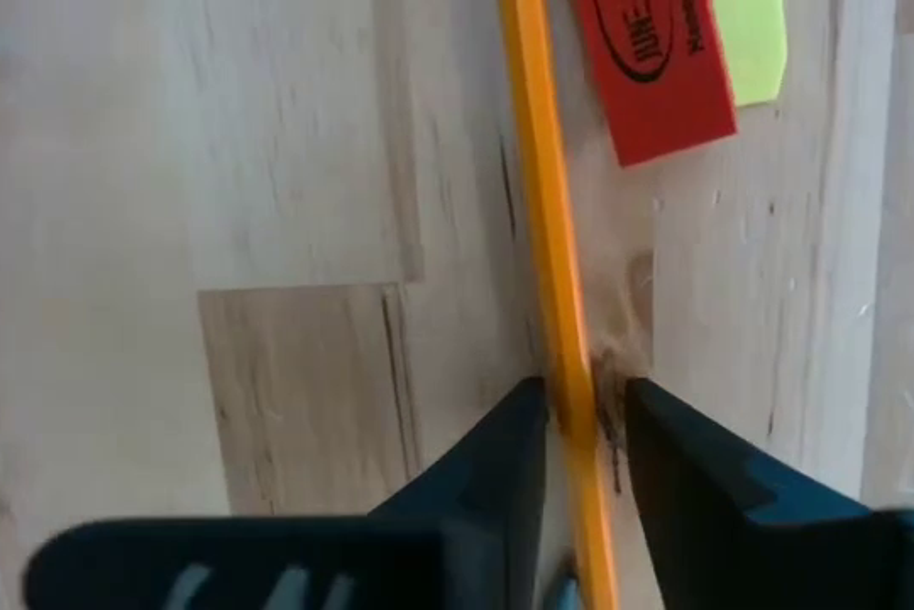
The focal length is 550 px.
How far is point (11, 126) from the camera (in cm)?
9.1
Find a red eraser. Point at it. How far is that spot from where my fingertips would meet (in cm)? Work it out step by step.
Where the fingertips would meet: pixel (593, 400), depth ≈ 10.9 cm
Red eraser: pixel (652, 39), depth ≈ 8.6 cm
Ahead = object depth − fingertip depth = 8.6 − 10.9 = -2.3 cm
Right of the fingertips ≈ 0.7 cm
Down from the fingertips ≈ -6.1 cm
Straight-line distance = √(ahead² + right² + down²) = √((-2.3)² + 0.7² + (-6.1)²) = 6.6 cm
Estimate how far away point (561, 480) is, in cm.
10.6
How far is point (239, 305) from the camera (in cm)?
9.7
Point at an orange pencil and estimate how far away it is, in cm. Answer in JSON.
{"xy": [576, 371], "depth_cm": 9.8}
